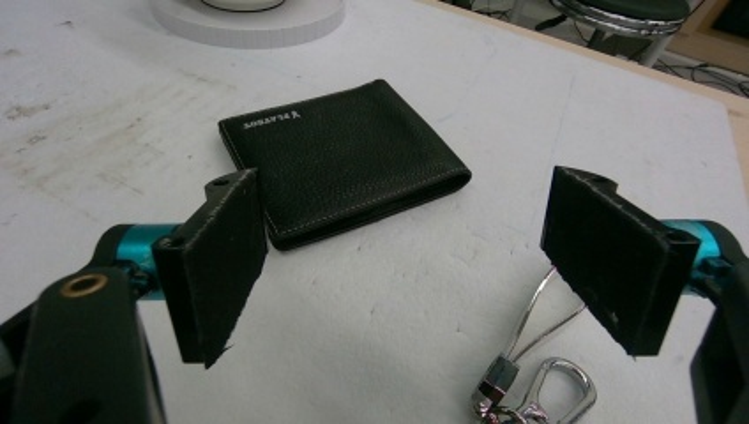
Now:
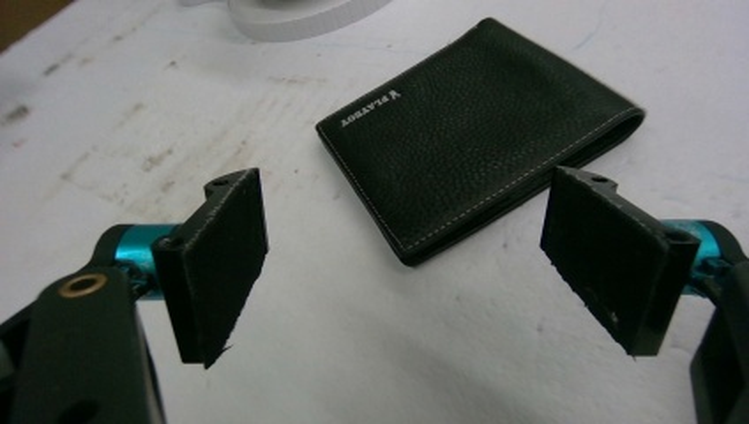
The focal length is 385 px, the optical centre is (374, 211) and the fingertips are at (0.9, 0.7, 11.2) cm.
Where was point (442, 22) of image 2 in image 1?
[346, 71]
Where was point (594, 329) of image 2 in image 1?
[411, 314]
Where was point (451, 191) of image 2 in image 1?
[325, 197]
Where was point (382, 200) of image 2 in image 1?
[268, 193]
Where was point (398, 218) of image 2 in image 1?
[278, 209]
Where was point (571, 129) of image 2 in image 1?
[422, 172]
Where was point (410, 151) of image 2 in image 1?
[299, 160]
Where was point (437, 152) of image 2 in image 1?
[320, 166]
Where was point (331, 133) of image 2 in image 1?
[232, 131]
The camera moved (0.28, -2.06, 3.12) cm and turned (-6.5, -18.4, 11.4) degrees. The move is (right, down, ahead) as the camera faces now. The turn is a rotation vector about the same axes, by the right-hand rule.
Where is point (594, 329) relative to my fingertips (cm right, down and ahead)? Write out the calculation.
Match in image 1: (411, 314)
Lens distortion: small
Without the rotation = (411, 314) rotated by (6.5, 18.4, -11.4) degrees = (559, 253)
Shift in y = 253 - 329 = -76 px
Pixels from centre = 253 - 211 = 42 px
Depth = (focal length * move down - pixels from centre * move ahead) / shift = (385 * (-2.06) - 42 * 3.12) / (-76) = (-793.1 - 131.04) / (-76) = -924.14 / (-76) = 12.2 cm
Right of the camera = (x - centre x) * depth / focal length = (594 - 374) * 12.2 / 385 = 7.0 cm
Down from the camera = (y - centre y) * depth / focal length = (329 - 211) * 12.2 / 385 = 3.7 cm
Offset = (right, down, depth) - fingertips = (7.0, 3.7, 12.2) - (0.9, 0.7, 11.2) = (6.1, 3.0, 1.0) cm
Between the fingers? no
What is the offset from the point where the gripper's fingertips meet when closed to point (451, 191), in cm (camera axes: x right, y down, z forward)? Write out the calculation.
Match in image 1: (325, 197)
Lens distortion: small
Without the rotation = (325, 197) rotated by (6.5, 18.4, -11.4) degrees = (443, 150)
Shift in y = 150 - 191 = -41 px
Pixels from centre = 150 - 211 = -61 px
Depth = (focal length * move down - pixels from centre * move ahead) / shift = (385 * (-2.06) - (-61) * 3.12) / (-41) = (-793.1 - (-190.32)) / (-41) = -602.78 / (-41) = 14.7 cm
Right of the camera = (x - centre x) * depth / focal length = (451 - 374) * 14.7 / 385 = 2.9 cm
Down from the camera = (y - centre y) * depth / focal length = (191 - 211) * 14.7 / 385 = -0.8 cm
Offset = (right, down, depth) - fingertips = (2.9, -0.8, 14.7) - (0.9, 0.7, 11.2) = (2.0, -1.5, 3.5) cm
Between the fingers? no
